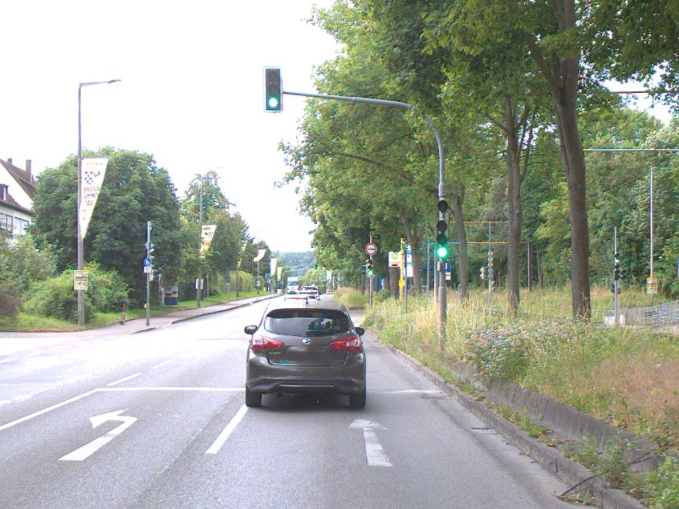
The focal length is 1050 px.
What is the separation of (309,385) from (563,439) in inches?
186

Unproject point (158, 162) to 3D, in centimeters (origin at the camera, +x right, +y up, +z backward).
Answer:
(-1170, 566, -6818)

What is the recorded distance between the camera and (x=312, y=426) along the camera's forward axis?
13124 millimetres

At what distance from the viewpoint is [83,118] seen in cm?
4969

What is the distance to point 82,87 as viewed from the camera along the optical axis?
49663mm

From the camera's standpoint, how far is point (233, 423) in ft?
43.7

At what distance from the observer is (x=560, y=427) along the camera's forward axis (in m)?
11.5

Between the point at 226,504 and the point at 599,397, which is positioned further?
the point at 599,397

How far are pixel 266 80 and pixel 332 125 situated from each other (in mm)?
9368

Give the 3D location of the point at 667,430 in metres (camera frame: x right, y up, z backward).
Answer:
(2.56, -1.31, -8.13)

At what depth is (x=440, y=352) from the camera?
21759 mm

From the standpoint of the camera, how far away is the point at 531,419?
38.3 ft

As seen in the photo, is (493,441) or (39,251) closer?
(493,441)

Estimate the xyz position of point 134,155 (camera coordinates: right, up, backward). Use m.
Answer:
(-12.86, 5.91, -66.32)

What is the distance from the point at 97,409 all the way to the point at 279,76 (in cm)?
1091

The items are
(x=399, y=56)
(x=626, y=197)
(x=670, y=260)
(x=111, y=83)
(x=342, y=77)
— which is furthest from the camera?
(x=626, y=197)

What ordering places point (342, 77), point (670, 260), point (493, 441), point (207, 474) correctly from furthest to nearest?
point (670, 260) → point (342, 77) → point (493, 441) → point (207, 474)

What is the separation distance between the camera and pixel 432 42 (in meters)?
10.8

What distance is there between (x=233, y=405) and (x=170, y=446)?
174 inches

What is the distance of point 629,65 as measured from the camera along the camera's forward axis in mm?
13632

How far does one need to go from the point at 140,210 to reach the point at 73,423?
51.0m

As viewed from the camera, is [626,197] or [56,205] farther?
[626,197]

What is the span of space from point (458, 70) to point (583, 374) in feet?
30.8
